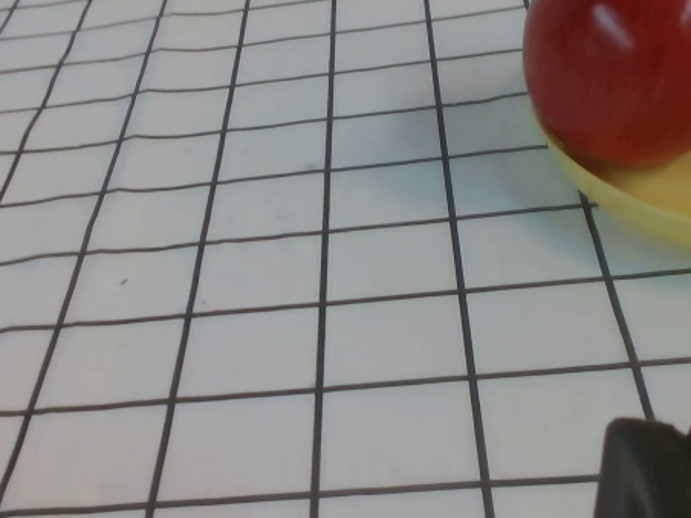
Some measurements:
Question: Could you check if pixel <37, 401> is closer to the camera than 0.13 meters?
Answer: No.

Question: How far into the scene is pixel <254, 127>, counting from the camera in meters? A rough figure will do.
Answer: 0.41

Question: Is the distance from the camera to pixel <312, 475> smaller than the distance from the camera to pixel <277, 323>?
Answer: Yes.

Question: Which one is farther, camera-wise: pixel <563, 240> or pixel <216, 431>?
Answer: pixel <563, 240>

